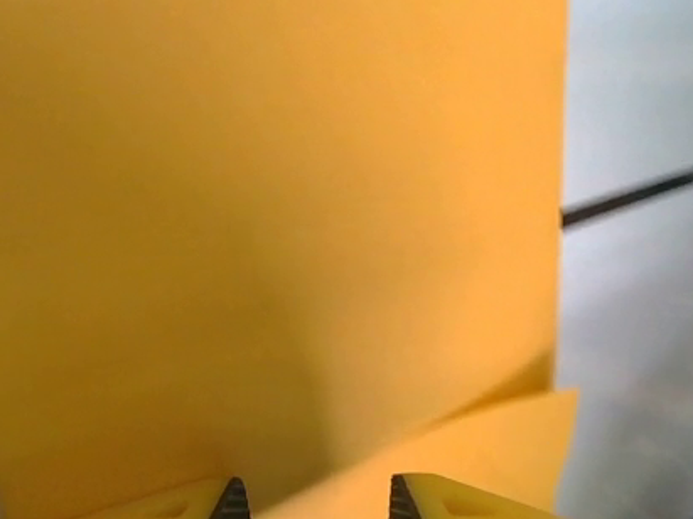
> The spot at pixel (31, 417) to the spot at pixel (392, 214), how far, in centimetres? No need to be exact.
6 centimetres
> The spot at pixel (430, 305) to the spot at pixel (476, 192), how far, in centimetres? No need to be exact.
2 centimetres
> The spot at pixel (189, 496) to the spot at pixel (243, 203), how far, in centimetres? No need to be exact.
4 centimetres
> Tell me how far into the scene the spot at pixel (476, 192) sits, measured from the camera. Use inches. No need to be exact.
4 inches
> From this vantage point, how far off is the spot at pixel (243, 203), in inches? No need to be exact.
3 inches
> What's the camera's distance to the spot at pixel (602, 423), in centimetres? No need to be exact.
15 centimetres
